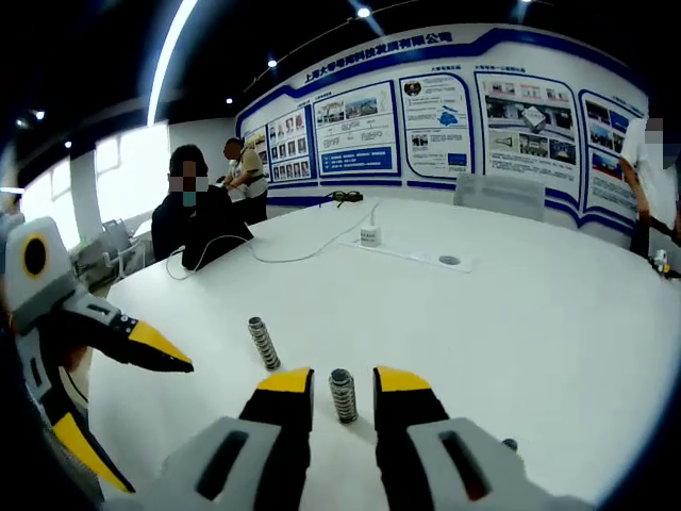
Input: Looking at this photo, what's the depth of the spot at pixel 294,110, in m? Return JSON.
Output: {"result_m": 2.624}
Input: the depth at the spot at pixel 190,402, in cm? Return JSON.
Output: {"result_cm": 14.4}
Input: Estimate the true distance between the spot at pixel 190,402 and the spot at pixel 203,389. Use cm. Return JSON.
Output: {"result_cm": 2.2}
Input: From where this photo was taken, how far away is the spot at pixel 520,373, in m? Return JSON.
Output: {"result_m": 0.144}
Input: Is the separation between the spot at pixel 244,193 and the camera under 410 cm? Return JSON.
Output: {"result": true}
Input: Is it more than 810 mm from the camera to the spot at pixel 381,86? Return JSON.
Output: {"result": true}
